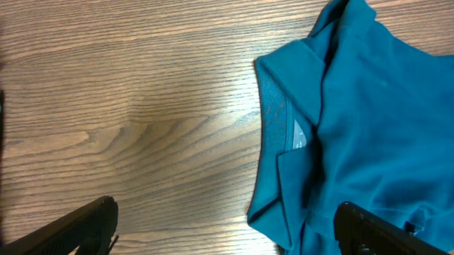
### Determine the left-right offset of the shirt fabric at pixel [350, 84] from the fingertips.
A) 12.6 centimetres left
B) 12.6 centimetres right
B

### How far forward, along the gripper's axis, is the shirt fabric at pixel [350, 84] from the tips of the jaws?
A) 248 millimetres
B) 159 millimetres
B

